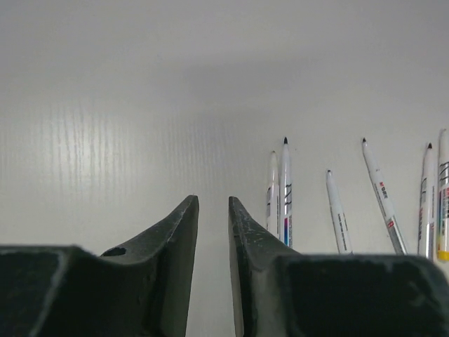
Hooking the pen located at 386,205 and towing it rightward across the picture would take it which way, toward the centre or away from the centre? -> away from the centre
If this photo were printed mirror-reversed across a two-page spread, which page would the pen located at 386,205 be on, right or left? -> left
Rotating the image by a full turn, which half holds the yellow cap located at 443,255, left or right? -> right
